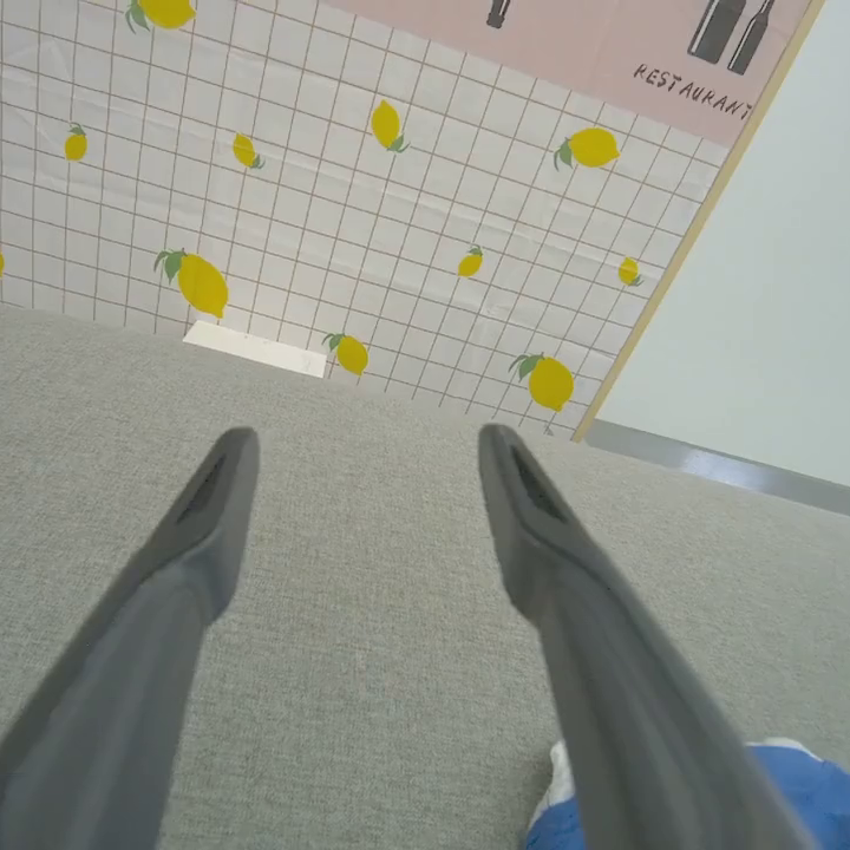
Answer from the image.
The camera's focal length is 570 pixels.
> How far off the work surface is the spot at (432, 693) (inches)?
0.0
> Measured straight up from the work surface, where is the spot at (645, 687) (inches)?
5.8
